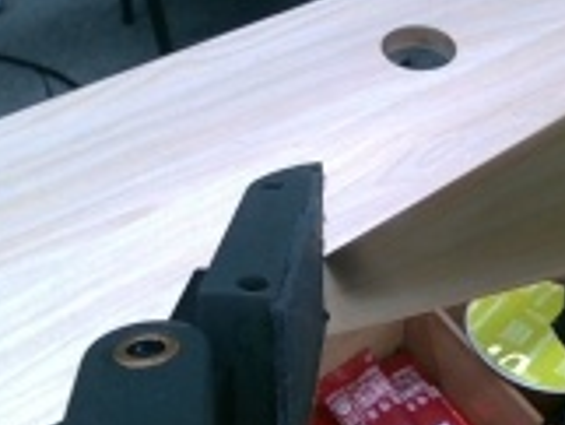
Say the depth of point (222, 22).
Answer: 160.9 cm
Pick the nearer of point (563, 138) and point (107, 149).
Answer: point (563, 138)
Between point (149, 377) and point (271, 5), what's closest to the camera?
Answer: point (149, 377)
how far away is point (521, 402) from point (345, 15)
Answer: 34.6 cm
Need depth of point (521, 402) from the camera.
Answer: 24.1 cm
